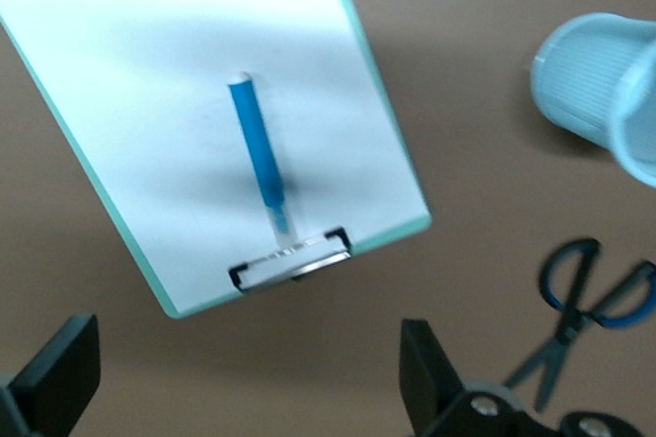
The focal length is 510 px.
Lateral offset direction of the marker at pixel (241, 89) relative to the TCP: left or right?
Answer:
Hmm, left.
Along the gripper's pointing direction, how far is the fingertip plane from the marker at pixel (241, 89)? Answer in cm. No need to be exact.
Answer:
19 cm ahead.
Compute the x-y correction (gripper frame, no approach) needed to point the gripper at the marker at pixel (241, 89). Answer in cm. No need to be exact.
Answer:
The gripper should go 2 cm to the left and 8 cm up.
